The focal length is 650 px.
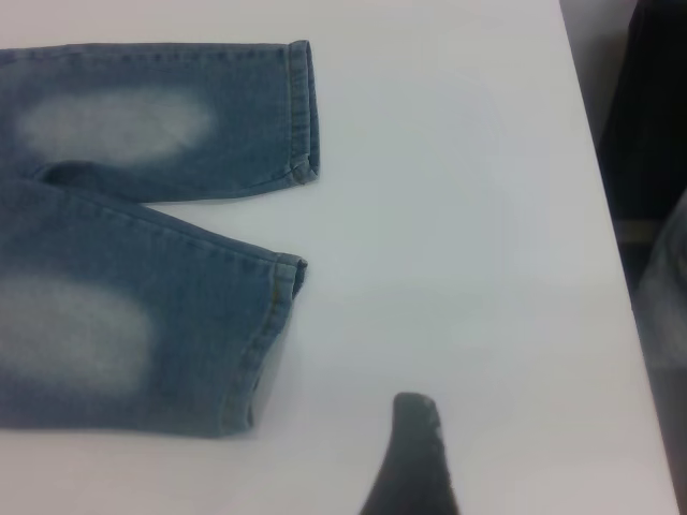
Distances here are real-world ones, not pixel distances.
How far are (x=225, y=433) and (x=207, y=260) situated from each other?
0.441ft

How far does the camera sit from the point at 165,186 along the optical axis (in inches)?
20.64

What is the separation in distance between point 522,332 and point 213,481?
0.727ft

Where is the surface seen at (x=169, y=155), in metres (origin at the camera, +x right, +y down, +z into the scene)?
(-0.140, -0.090, 0.545)

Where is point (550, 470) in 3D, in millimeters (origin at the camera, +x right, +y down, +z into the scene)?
(126, 123, 391)

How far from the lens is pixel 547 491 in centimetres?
38.4

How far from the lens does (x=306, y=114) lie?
56.2 cm

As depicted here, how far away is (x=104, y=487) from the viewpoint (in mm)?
399

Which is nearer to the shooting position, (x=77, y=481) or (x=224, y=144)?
(x=77, y=481)

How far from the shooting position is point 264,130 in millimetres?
554

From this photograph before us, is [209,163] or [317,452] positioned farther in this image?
[209,163]

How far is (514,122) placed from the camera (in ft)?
1.791

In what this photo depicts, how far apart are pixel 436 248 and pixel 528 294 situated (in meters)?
0.073

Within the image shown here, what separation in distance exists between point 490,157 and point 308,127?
0.500 ft

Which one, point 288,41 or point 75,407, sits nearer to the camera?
point 75,407

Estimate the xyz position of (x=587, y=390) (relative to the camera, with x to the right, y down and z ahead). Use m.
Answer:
(0.158, 0.080, 0.417)

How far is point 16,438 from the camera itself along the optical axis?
420 mm

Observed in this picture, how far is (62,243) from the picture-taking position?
498 mm

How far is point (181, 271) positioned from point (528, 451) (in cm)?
26.6

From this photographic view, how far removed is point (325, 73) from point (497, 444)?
0.358m

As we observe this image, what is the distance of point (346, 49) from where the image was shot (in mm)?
608
